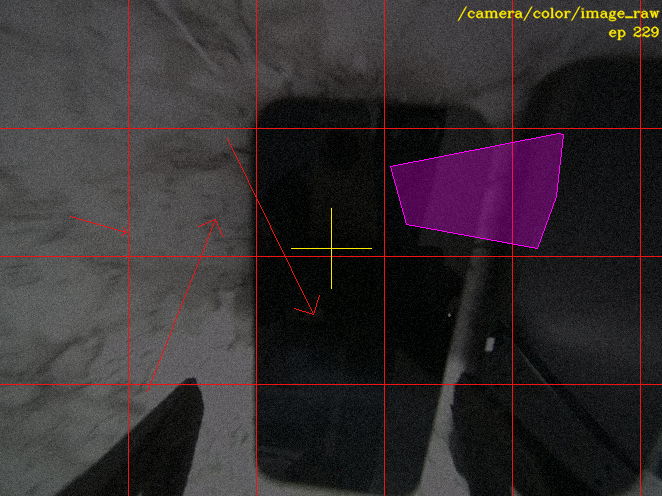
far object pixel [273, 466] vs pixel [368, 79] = pixel [273, 466]
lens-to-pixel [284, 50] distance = 0.082 m
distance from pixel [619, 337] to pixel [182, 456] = 0.145 m
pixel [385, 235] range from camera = 0.095 m
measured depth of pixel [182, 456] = 0.084 m
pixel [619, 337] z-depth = 0.099 m
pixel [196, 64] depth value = 0.084 m
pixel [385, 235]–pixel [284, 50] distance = 0.063 m
